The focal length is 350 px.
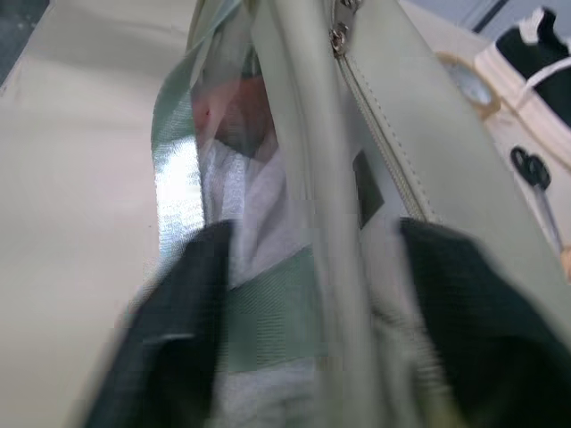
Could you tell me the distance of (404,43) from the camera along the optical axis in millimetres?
113

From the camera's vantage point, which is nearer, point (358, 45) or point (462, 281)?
point (462, 281)

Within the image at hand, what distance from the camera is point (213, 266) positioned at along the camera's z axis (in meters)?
0.074

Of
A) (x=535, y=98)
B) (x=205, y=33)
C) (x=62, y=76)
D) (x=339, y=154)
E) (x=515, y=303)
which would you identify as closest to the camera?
(x=515, y=303)

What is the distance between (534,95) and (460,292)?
0.541 m

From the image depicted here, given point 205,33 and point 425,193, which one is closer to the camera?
point 425,193

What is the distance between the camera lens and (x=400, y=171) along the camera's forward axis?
10.2 centimetres

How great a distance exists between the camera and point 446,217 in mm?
99

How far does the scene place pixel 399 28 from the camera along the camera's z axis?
0.115 metres

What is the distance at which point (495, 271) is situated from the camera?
0.070m

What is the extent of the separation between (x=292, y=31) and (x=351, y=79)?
24 mm

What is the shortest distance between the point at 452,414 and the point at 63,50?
0.342 metres

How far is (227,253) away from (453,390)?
0.055 m

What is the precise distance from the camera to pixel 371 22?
0.369ft

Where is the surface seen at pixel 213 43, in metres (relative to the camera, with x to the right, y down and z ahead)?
(-0.030, -0.077, 0.159)

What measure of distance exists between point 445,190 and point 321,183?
4.0 centimetres

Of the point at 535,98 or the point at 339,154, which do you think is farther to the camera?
the point at 535,98

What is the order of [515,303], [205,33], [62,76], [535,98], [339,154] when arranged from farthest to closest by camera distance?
[535,98] > [62,76] > [205,33] > [339,154] > [515,303]

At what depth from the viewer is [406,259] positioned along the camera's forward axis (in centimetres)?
8.9

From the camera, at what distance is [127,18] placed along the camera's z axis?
326 mm

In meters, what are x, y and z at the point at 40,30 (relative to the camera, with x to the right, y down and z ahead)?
(-0.193, -0.147, 0.282)

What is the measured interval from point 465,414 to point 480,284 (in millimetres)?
26

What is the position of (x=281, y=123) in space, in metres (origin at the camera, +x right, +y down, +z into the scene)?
(0.000, -0.026, 0.102)
